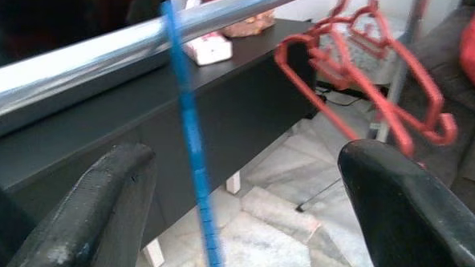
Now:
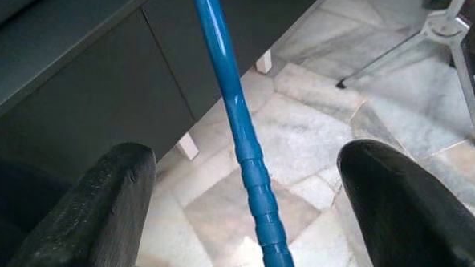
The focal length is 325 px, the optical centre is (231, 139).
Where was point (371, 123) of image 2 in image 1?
[326, 245]
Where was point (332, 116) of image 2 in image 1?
[291, 236]
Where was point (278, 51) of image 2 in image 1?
[247, 175]
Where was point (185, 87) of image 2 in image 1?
[162, 195]
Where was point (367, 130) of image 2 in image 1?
[322, 251]
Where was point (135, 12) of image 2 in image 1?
[132, 130]
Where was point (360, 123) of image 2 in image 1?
[316, 244]
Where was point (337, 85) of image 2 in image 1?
[296, 209]
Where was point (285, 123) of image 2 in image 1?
[248, 240]
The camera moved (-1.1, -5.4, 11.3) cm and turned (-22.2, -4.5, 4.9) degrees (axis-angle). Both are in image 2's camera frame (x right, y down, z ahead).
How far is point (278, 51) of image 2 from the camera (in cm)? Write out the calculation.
In image 1: (247, 175)
Lens distortion: small
With the camera's turn undone = (247, 175) rotated by (22.2, 4.5, -4.9) degrees = (272, 44)
Shift in y = 44 − 51 = -7 px, too small to triangulate
Depth ≈ 114.9 cm
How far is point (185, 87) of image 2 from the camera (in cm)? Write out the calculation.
In image 1: (162, 195)
Lens distortion: small
With the camera's turn undone = (162, 195) rotated by (22.2, 4.5, -4.9) degrees = (188, 72)
Shift in y = 72 − 87 = -15 px
Pixels from centre = 72 − 139 = -67 px
Depth = (focal length × move down − pixels from centre × move ahead) / shift = (325 × (-5.4) − (-67) × 11.3) / (-15) = (-1755 − (-757.1)) / (-15) = -997.9 / (-15) = 66.5 cm
